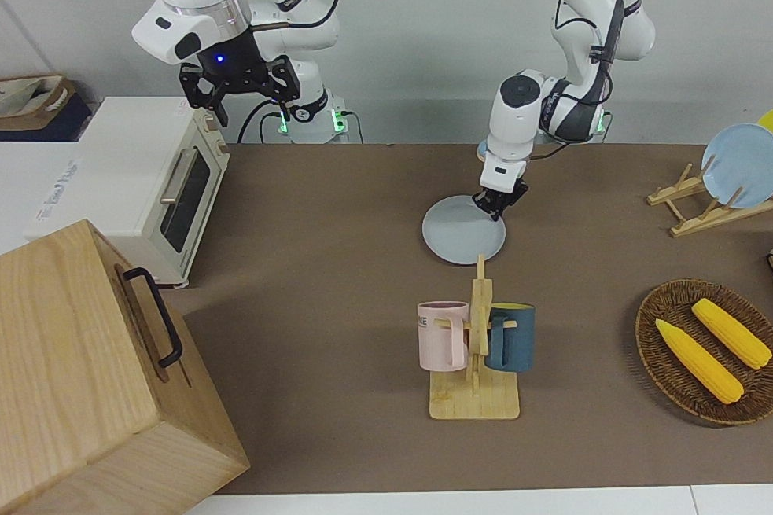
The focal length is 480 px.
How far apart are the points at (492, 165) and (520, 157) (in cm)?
5.5
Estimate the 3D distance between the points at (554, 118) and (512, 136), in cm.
9.3
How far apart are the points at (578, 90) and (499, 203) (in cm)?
28.6
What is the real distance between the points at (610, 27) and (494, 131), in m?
0.266
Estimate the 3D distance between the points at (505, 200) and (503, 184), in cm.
14.9
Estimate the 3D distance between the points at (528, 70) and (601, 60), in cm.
13.5
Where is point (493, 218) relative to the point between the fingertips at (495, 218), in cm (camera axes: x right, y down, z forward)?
-0.5, 0.0, -1.5
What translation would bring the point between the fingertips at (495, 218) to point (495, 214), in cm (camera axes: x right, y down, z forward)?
-0.2, -0.8, -2.5
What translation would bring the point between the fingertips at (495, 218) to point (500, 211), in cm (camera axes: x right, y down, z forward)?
1.0, -1.3, -2.9
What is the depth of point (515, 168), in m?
0.910
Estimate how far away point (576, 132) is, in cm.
87.6
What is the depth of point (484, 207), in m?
1.037
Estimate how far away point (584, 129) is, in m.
0.875
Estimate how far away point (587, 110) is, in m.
0.858
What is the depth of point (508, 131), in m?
0.849
